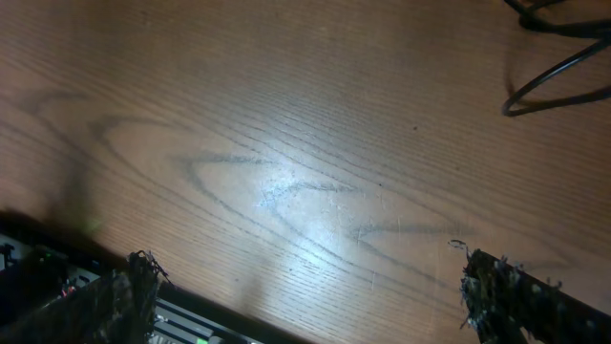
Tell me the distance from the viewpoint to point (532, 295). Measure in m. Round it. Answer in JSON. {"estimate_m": 0.07}
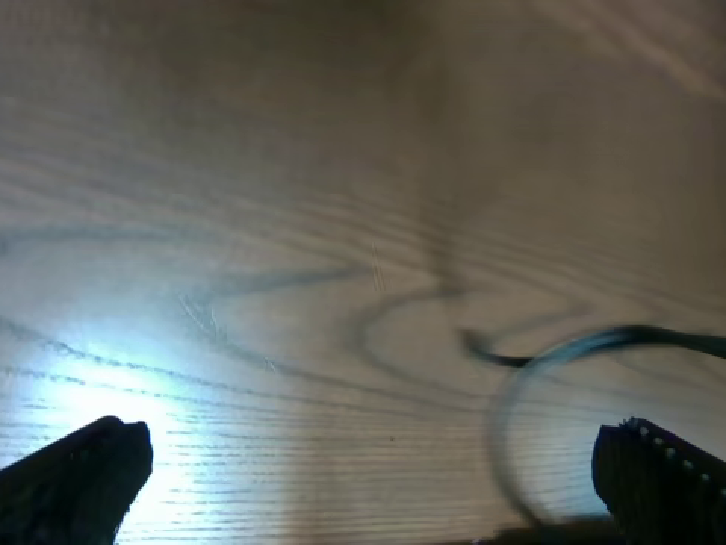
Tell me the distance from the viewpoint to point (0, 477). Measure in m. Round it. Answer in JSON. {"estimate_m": 0.07}
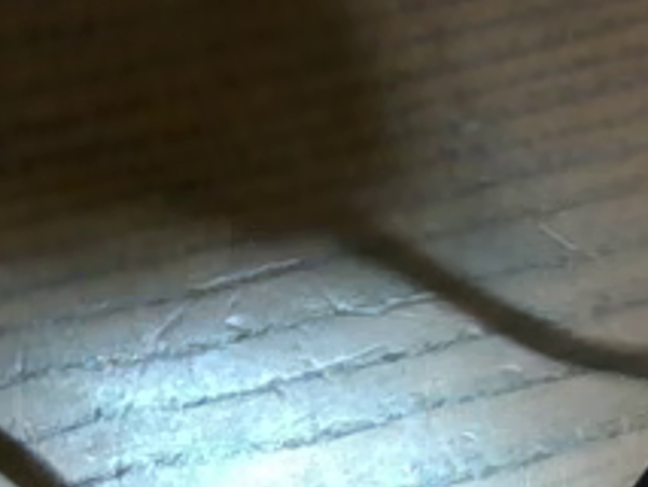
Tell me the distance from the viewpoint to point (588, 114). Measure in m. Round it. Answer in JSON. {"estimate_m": 0.13}
